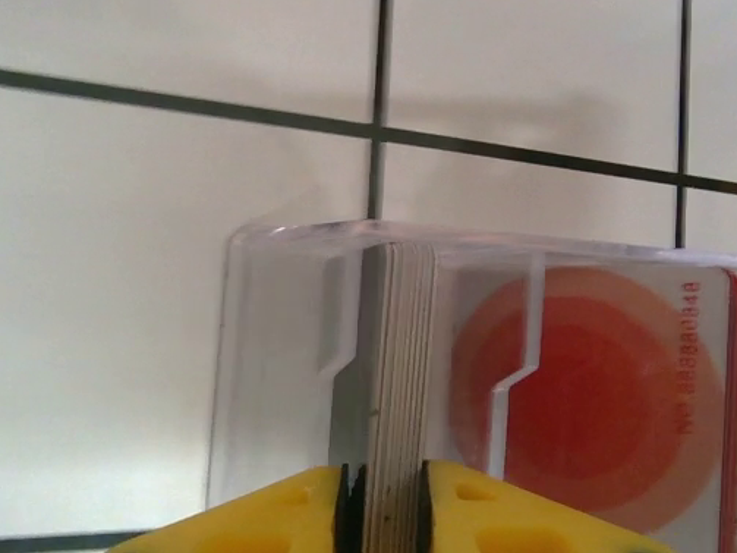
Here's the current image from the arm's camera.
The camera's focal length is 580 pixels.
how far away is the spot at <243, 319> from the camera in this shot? About 13.8 cm from the camera.
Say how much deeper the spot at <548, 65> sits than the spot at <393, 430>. That's about 8.4 cm.
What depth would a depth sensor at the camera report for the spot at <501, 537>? Its depth is about 6.9 cm.
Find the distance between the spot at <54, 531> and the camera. That's 12.4 cm.
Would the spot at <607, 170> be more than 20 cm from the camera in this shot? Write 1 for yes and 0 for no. 0
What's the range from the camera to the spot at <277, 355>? The camera is 14.0 cm from the spot at <277, 355>.
